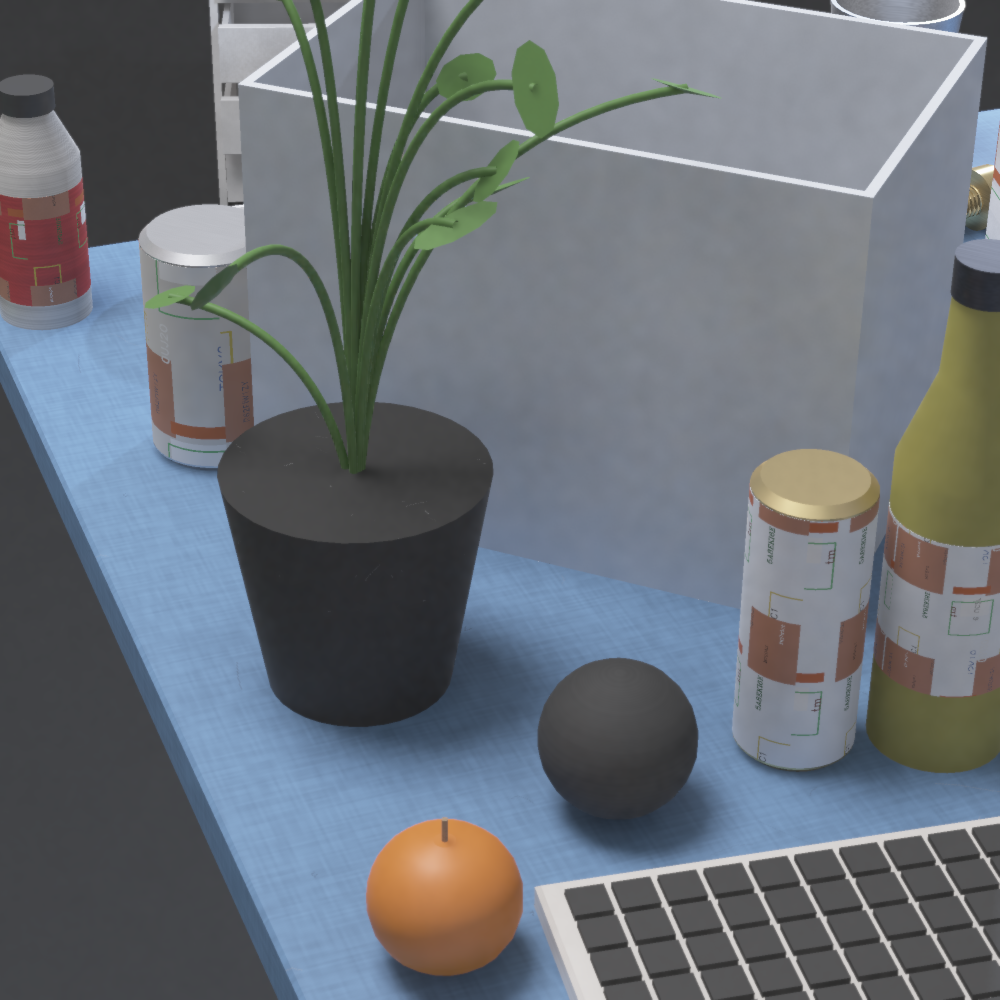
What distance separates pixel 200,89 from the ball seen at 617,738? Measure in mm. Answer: 3155 millimeters.
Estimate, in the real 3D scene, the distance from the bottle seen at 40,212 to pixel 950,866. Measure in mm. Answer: 648 millimeters.
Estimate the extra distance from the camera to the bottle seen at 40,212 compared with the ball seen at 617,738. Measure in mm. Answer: 369 millimeters.
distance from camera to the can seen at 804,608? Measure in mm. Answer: 1032 millimeters.
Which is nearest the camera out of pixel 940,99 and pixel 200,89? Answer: Pixel 940,99.
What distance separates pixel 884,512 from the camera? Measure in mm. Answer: 1230 millimeters.
